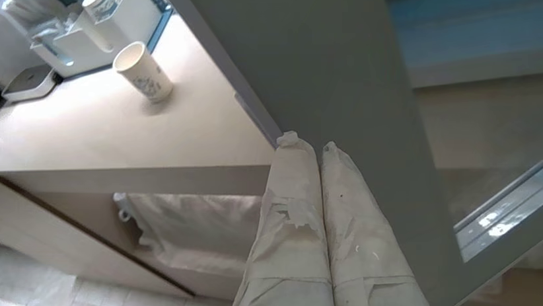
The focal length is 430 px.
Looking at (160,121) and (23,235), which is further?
(23,235)

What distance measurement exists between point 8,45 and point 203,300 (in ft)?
3.432

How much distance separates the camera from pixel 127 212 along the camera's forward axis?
1.270 m

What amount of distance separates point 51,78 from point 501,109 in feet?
3.340

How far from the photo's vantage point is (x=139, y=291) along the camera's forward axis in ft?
5.830

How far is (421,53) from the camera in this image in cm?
51.1

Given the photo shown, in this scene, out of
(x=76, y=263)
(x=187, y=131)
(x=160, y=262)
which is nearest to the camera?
(x=187, y=131)

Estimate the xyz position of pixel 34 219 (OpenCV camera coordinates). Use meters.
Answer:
(-0.681, 0.191, 1.237)

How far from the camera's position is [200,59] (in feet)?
2.773

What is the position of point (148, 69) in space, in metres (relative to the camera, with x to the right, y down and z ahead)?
(-0.213, -0.144, 0.770)

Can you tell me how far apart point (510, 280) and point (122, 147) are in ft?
2.545

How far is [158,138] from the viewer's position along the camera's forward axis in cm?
74.5

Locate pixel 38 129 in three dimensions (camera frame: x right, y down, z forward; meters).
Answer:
(-0.530, -0.051, 0.996)

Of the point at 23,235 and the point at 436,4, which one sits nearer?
the point at 436,4

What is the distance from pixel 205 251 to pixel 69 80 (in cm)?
56.0

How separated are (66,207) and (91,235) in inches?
4.60

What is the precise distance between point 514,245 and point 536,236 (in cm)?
2.4

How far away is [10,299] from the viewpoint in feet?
7.000

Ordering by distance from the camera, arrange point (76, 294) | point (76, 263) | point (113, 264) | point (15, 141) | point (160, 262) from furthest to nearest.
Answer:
point (76, 294), point (76, 263), point (113, 264), point (160, 262), point (15, 141)

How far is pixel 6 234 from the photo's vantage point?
5.180 ft

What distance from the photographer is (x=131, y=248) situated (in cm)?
133.3

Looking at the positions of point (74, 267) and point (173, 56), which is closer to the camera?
point (173, 56)

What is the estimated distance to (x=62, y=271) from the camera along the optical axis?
2.021 metres
